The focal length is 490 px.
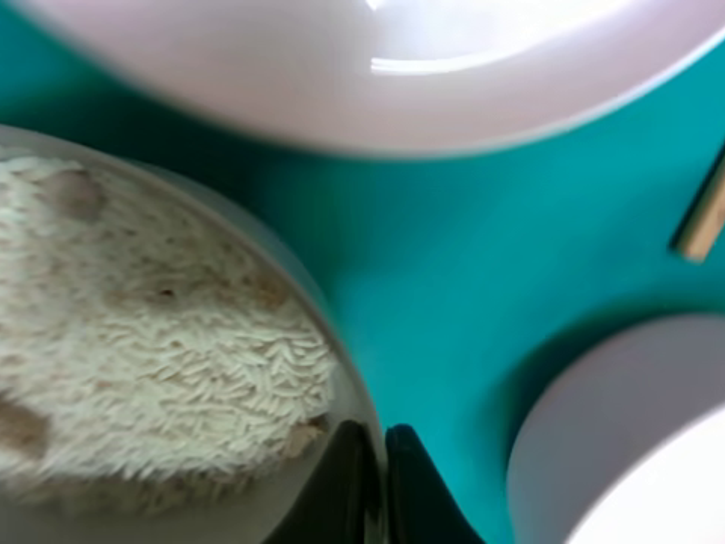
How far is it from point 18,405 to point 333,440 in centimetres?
8.2

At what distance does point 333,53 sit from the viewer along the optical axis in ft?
0.33

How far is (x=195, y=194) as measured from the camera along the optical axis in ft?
0.35

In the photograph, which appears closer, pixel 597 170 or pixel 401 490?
pixel 401 490

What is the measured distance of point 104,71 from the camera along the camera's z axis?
0.331 ft

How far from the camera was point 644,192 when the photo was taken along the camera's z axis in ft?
0.41

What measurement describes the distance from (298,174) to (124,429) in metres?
0.07

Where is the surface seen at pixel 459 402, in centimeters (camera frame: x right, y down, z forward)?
(2.8, 3.8, 14.2)

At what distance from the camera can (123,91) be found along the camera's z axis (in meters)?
0.10

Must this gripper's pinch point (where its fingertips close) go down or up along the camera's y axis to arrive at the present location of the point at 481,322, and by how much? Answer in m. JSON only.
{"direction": "up", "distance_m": 0.020}

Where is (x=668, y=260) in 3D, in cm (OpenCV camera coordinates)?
(8.5, -0.3, 13.3)

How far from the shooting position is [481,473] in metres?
0.15

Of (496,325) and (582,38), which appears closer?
(582,38)

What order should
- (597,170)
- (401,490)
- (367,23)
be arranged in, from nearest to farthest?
1. (401,490)
2. (367,23)
3. (597,170)

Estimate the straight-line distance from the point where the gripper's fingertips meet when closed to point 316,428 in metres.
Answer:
0.03

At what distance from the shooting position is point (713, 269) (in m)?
0.14

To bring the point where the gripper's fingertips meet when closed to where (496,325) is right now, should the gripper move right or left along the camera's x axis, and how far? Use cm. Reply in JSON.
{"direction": "right", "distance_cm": 3.5}

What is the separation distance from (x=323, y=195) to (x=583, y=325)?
8.2 cm

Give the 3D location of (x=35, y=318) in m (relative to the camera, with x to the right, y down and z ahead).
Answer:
(-0.073, 0.010, 0.111)

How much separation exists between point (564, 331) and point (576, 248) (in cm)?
2.5

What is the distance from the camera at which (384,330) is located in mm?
130

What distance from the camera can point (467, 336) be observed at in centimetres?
13.4

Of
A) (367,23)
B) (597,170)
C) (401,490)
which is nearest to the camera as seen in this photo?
(401,490)

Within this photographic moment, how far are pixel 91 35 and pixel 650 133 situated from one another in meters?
0.12

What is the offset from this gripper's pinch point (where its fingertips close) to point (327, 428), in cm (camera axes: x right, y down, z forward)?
(-1.1, 0.4, 2.5)

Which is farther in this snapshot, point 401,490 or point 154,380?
point 154,380

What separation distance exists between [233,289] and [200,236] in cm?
1.4
